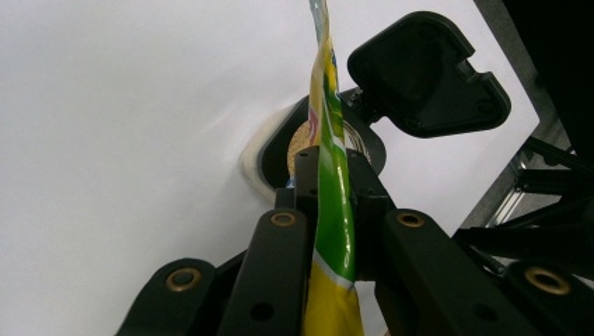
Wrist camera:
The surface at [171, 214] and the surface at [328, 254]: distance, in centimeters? about 19.4 cm
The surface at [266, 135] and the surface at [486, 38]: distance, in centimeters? about 29.3 cm
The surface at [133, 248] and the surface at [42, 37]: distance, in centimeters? about 16.1 cm
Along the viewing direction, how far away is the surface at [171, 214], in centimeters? about 23.9 cm
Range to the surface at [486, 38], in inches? about 13.9 in
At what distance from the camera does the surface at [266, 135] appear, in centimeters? about 26.1 cm
